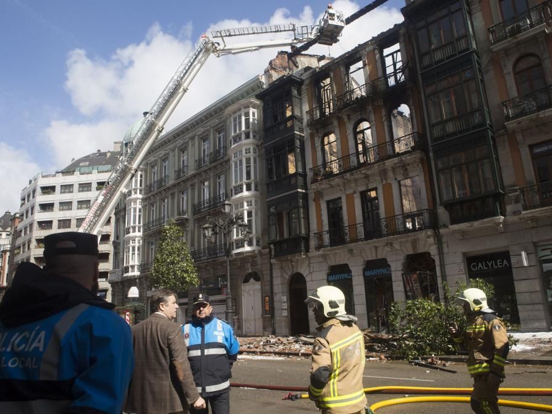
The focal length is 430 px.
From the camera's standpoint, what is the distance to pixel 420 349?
45.1ft

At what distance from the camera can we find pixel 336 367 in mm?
3574

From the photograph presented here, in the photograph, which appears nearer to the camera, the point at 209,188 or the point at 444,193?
the point at 444,193

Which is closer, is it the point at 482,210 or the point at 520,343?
the point at 520,343

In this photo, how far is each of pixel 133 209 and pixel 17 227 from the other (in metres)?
51.2

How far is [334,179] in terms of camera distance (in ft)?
77.4

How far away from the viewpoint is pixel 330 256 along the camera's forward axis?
23451mm

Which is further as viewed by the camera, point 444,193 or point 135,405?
point 444,193

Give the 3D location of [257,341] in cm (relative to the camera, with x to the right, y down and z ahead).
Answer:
(-96, 721, 2299)

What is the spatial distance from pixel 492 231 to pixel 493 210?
95 cm

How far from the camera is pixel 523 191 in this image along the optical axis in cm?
1709

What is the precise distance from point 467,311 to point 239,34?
26.2m

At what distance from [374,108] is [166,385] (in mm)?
20741

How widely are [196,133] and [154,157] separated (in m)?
7.00

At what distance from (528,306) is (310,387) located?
1624 centimetres

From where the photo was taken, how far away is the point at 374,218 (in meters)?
22.3

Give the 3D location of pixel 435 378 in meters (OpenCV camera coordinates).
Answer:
(3.76, 4.04, 9.95)

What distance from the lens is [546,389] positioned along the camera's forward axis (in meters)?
7.04

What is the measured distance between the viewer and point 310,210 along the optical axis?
82.9ft

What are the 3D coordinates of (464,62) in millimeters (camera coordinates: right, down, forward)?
(8500, -6515, 18955)

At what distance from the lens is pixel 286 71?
32989 mm

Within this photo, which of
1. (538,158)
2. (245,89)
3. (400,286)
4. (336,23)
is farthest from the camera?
(245,89)

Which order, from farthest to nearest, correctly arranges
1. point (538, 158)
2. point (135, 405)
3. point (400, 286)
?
point (400, 286) → point (538, 158) → point (135, 405)
